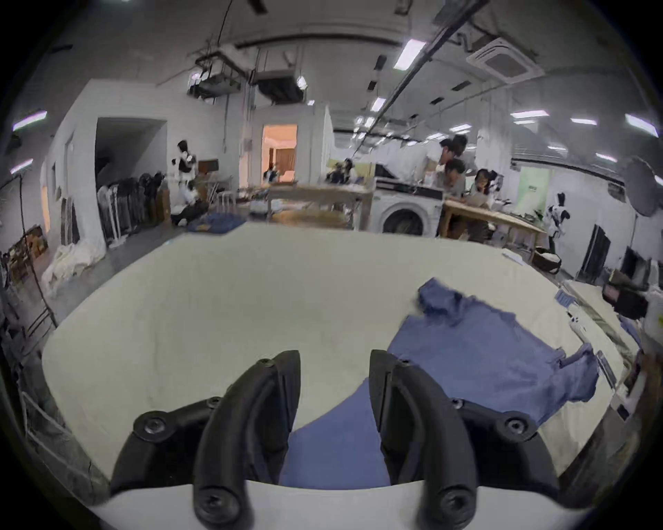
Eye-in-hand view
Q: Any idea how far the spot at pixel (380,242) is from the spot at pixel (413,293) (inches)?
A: Roughly 16.1in.
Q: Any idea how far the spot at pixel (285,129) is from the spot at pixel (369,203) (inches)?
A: Roughly 219.1in.
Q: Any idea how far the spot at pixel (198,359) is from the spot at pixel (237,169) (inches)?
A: Roughly 239.7in.
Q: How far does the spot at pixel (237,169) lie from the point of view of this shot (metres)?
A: Roughly 4.922m.
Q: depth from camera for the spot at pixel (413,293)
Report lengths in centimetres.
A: Roughly 49.9cm.
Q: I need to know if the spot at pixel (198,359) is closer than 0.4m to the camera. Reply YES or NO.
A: YES.
